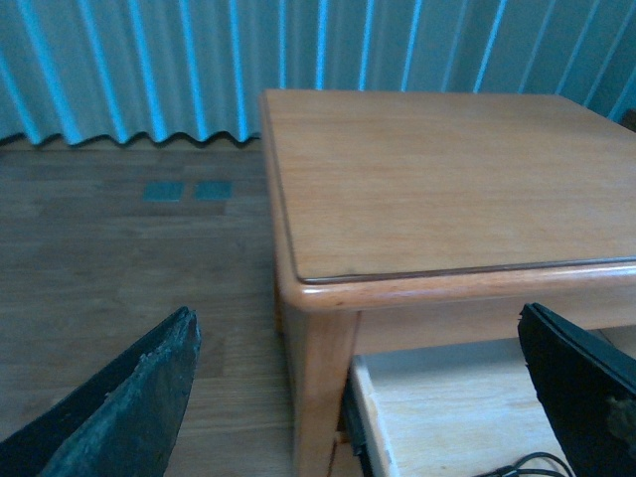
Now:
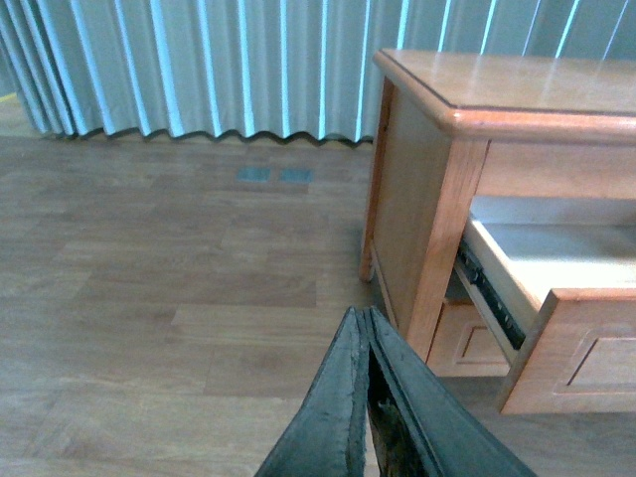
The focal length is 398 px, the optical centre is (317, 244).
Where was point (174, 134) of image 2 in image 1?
[71, 141]
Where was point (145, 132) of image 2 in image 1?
[34, 140]
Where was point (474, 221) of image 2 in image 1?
[359, 370]
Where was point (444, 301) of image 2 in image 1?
[336, 439]
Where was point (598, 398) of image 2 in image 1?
out of view
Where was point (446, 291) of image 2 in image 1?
[338, 429]
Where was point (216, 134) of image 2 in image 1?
[121, 139]
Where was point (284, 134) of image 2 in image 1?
[201, 137]
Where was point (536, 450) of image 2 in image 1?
out of view
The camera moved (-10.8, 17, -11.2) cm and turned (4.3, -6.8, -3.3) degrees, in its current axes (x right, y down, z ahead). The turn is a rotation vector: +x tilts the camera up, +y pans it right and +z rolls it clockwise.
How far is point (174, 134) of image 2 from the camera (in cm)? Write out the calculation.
Same point in image 1: (71, 141)
Lens distortion: small
Without the rotation = (71, 141) rotated by (-4.3, 6.8, 3.3) degrees = (140, 166)
Shift in x = 140 - 174 = -34 px
Pixels from centre = 140 - 317 = -177 px
Depth = (focal length · move right - pixels from centre · move ahead) / shift = (398 · (-10.8) - (-177) · (-11.2)) / (-34) = (-4298.4 - 1982.4) / (-34) = -6280.8 / (-34) = 184.7 cm
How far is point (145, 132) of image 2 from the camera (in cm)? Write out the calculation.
Same point in image 1: (34, 140)
Lens distortion: small
Without the rotation = (34, 140) rotated by (-4.3, 6.8, 3.3) degrees = (109, 164)
Shift in x = 109 - 145 = -36 px
Pixels from centre = 109 - 317 = -208 px
Depth = (focal length · move right - pixels from centre · move ahead) / shift = (398 · (-10.8) - (-208) · (-11.2)) / (-36) = (-4298.4 - 2329.6) / (-36) = -6628 / (-36) = 184.1 cm
